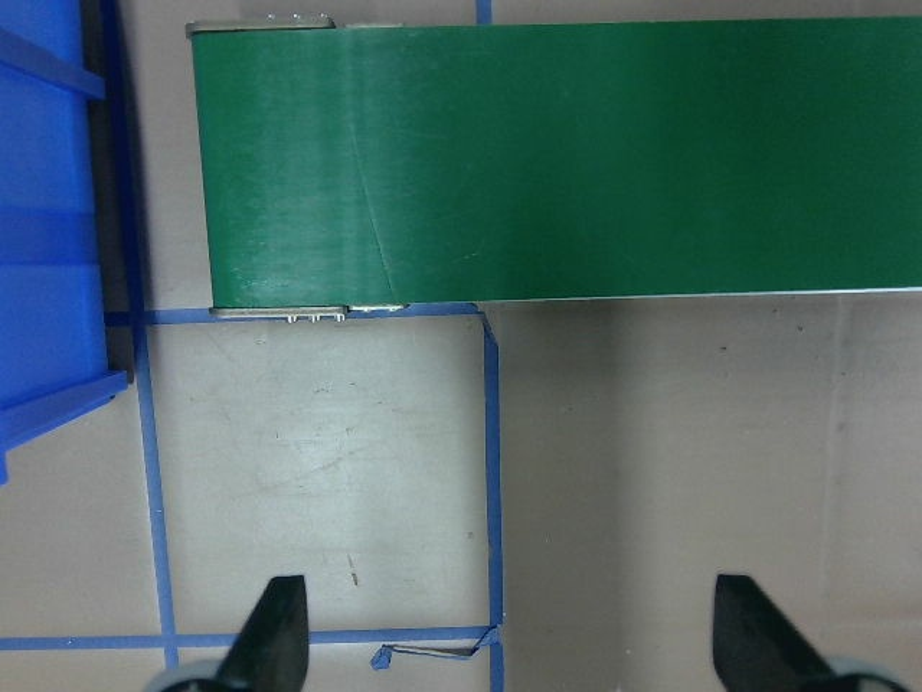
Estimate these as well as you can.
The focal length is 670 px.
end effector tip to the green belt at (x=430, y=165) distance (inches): 10.6
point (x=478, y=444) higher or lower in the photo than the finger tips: higher
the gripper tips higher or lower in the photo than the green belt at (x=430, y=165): lower
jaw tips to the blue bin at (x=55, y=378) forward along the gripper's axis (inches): 9.3
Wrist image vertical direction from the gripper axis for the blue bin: up
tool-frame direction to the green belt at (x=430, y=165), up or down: up
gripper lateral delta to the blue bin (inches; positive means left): +10.1
